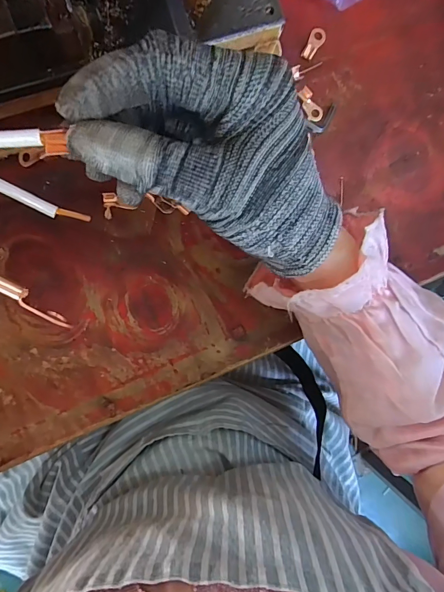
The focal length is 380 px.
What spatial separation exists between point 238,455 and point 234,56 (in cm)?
29.9

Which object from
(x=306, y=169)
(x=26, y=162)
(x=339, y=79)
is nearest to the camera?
(x=306, y=169)

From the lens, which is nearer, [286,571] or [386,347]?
[286,571]

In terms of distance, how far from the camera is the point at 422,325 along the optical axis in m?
0.21

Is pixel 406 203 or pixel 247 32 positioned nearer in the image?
pixel 247 32

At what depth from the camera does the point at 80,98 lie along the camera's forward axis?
0.441 feet

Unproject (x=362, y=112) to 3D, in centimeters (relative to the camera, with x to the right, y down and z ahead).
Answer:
(10.8, -14.1, 28.8)

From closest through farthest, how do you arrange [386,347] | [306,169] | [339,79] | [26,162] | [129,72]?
[129,72] < [306,169] < [386,347] < [26,162] < [339,79]

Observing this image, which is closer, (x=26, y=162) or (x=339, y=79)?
(x=26, y=162)

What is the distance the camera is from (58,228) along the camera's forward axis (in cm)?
26.2

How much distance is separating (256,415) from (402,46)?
0.34m

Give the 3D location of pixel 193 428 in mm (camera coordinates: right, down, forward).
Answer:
(-25, 120, 339)

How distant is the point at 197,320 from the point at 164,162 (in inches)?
5.92

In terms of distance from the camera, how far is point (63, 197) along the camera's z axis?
0.26m

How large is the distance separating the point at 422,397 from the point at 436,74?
0.25 m

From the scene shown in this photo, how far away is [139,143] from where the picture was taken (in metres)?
0.14

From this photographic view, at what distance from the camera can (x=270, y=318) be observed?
28.1 centimetres

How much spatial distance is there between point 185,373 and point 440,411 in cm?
16.6

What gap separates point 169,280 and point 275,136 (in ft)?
0.49

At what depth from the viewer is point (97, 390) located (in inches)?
10.58

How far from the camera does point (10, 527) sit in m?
0.36

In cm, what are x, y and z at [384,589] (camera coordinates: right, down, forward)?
(7.4, 13.3, 17.1)

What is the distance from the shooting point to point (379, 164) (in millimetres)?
290
